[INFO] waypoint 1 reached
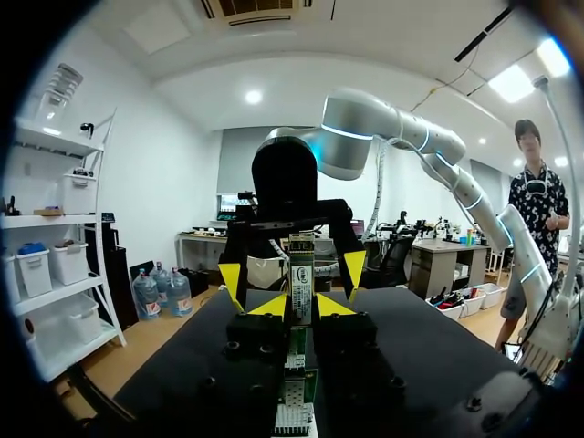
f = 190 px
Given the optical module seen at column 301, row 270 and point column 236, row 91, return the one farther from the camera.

Point column 236, row 91

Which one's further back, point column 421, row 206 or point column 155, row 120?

Point column 421, row 206

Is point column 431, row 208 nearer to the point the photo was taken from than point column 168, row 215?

No

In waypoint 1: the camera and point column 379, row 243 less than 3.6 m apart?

Yes

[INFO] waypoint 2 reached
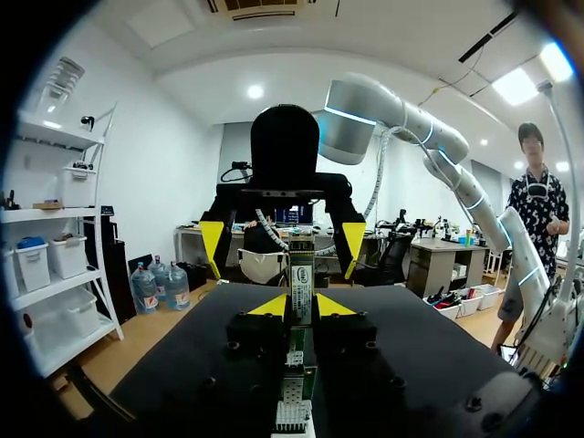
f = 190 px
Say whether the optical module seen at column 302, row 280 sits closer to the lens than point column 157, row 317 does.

Yes

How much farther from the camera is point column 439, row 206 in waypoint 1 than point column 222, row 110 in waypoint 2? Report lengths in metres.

0.4 m

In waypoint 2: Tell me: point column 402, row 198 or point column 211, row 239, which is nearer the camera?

Point column 211, row 239

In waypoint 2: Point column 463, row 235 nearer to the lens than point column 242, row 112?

Yes

